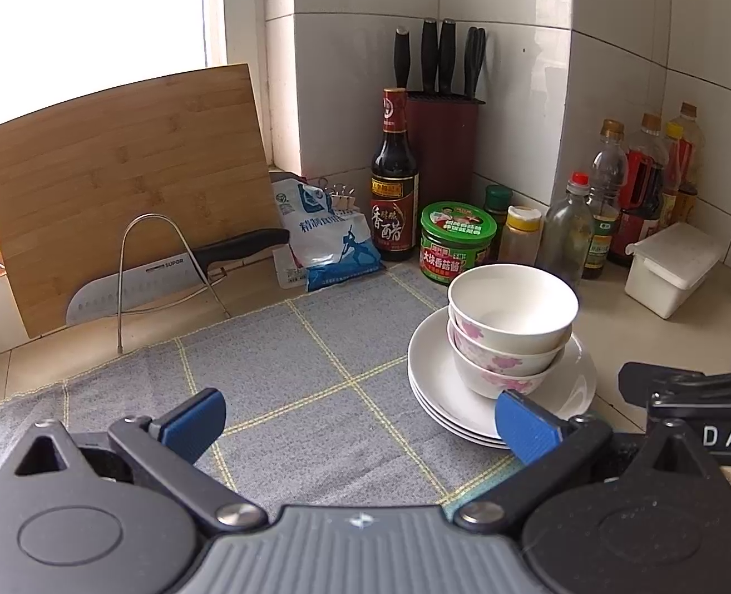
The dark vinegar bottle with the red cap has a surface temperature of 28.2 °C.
1. The point at (x=149, y=456) — depth? [millimeters] Tell me briefly.
The camera is 78 mm from the point at (x=149, y=456).
2. Is the grey mat at pixel (x=310, y=366) out past 200 mm from the camera? True or false?
true
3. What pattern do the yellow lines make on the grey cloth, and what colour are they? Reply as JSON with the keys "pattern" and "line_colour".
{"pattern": "grid", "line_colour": "yellow"}
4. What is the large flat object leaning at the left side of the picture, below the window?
It is a wooden cutting board.
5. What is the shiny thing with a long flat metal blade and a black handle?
It is a large kitchen knife.
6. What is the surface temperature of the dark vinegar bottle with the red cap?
Its surface temperature is 28.2 °C.
